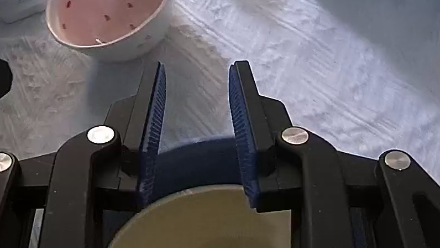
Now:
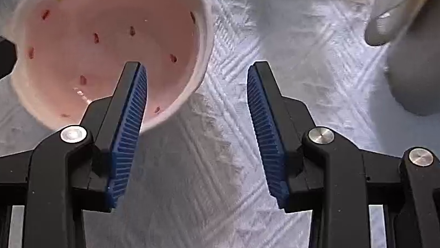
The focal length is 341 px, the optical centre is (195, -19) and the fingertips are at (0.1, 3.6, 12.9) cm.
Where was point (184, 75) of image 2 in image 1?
[160, 2]
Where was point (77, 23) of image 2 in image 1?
[91, 10]
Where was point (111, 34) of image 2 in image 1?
[116, 11]
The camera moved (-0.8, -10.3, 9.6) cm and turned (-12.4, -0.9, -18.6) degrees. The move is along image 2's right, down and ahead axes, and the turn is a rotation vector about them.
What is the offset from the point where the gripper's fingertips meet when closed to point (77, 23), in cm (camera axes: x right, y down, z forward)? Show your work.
Same point in image 1: (91, 10)
Lens distortion: small
Without the rotation = (91, 10) rotated by (12.4, 0.9, 18.6) degrees = (103, -97)
Parallax in y = -97 - 23 = -120 px
Pixels from centre = -97 - (-19) = -78 px
Depth = (focal length · move down - pixels from centre · move ahead) / parallax = (341 · (-10.3) - (-78) · 9.6) / (-120) = (-3512.3 - (-748.8)) / (-120) = -2763.5 / (-120) = 23.0 cm
Right of the camera ≈ -8.4 cm
Down from the camera ≈ 3.0 cm
Offset = (right, down, depth) - fingertips = (-8.4, 3.0, 23.0) - (0.1, 3.6, 12.9) = (-8.5, -0.6, 10.1) cm
If I closed now, would that point be between the fingertips? no
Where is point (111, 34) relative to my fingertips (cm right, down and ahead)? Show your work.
Same point in image 1: (116, 11)
Lens distortion: small
Without the rotation = (116, 11) rotated by (12.4, 0.9, 18.6) degrees = (127, -88)
Parallax in y = -88 - 34 = -122 px
Pixels from centre = -88 - (-19) = -69 px
Depth = (focal length · move down - pixels from centre · move ahead) / parallax = (341 · (-10.3) - (-69) · 9.6) / (-122) = (-3512.3 - (-662.4)) / (-122) = -2849.9 / (-122) = 23.4 cm
Right of the camera ≈ -6.0 cm
Down from the camera ≈ 3.8 cm
Offset = (right, down, depth) - fingertips = (-6.0, 3.8, 23.4) - (0.1, 3.6, 12.9) = (-6.1, 0.2, 10.5) cm
If I closed now, would that point be between the fingertips? no
